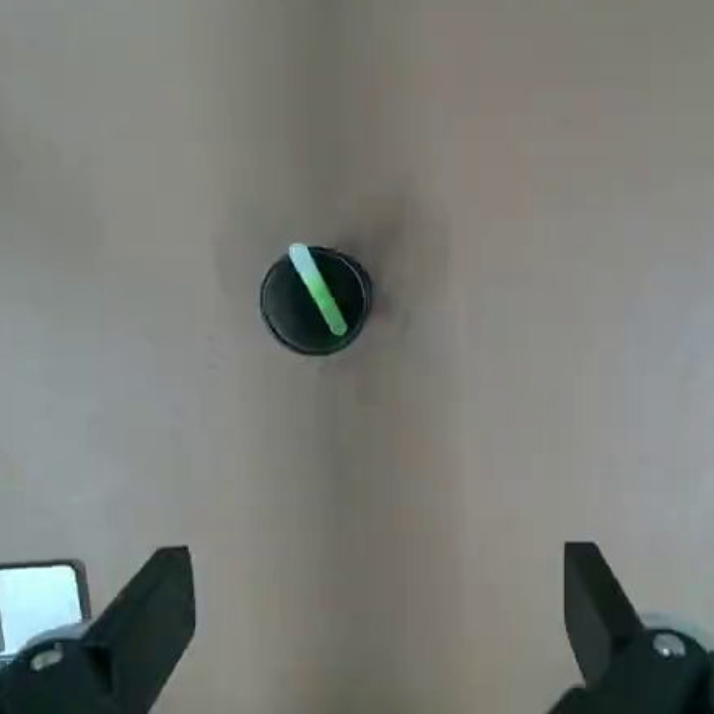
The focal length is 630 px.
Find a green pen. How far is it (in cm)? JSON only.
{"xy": [303, 259], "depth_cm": 48.8}
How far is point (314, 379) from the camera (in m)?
0.621
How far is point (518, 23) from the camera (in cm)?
57.9
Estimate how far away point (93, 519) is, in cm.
64.1
